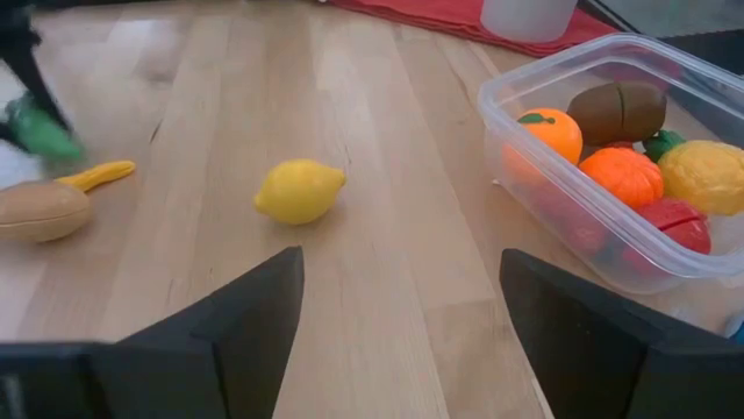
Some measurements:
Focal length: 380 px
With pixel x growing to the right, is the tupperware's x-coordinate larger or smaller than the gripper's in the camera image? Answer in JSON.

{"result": "larger"}

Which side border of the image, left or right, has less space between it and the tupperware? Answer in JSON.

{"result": "right"}

